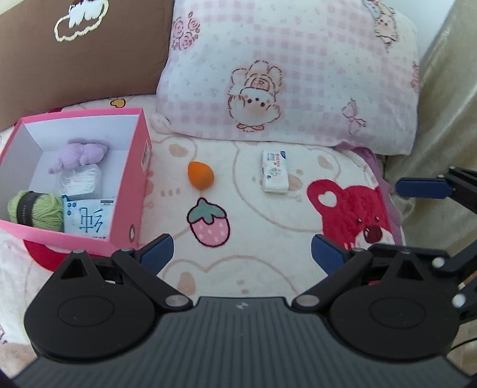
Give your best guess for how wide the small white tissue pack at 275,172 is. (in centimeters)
4.5 centimeters

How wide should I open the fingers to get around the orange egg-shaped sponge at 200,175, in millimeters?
43 millimeters

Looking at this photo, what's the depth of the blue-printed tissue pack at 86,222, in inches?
11.0 inches

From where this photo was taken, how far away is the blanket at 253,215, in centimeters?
35.9 centimeters

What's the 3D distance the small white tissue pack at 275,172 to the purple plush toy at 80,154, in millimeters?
350 millimeters

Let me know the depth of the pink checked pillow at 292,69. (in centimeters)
37.6 centimeters

